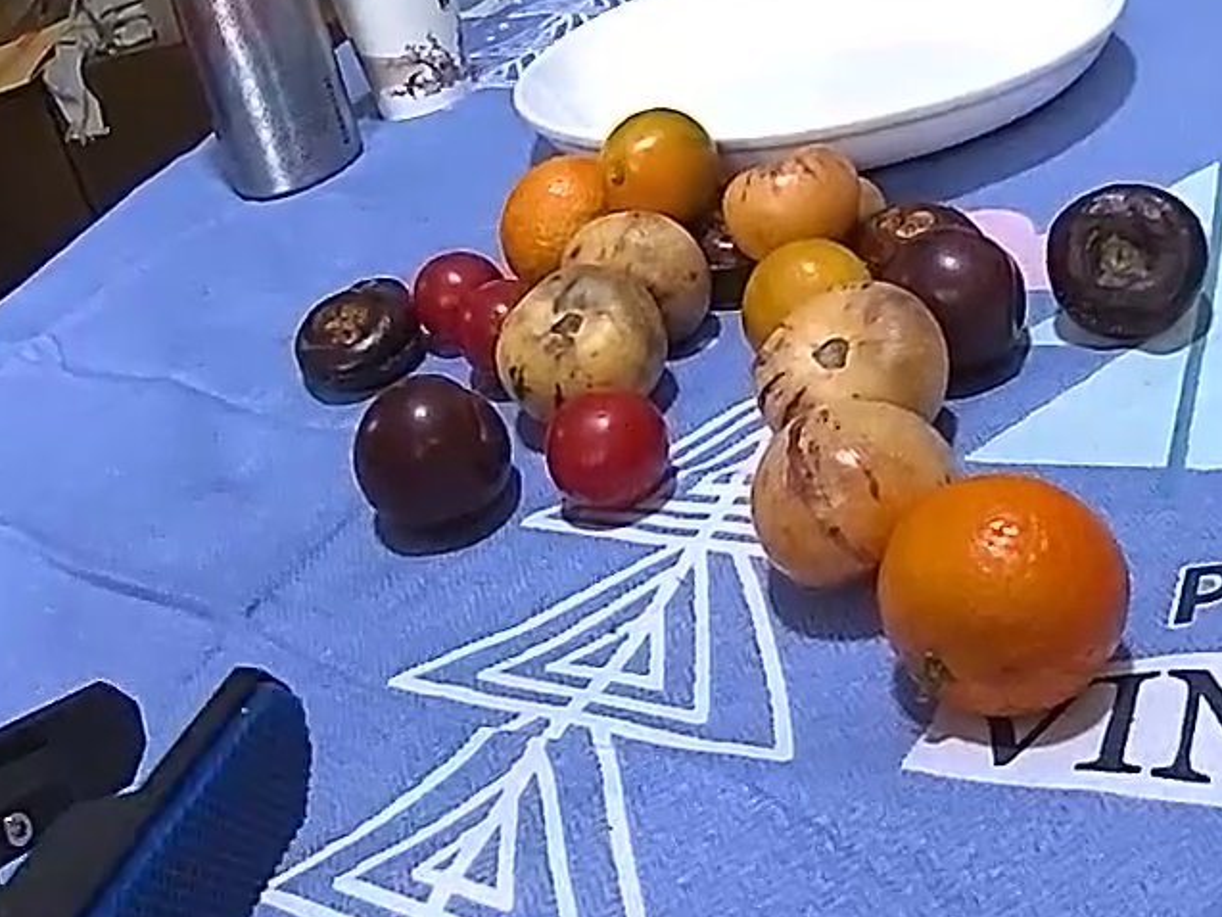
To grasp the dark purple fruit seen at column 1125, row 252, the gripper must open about 0.043 m.
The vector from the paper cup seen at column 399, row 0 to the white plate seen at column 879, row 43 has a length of 0.246 m.
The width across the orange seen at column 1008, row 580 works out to 0.043 m.
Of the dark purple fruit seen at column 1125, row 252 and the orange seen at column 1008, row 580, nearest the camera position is the orange.
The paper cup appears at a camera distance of 0.565 m.
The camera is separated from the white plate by 0.527 m.
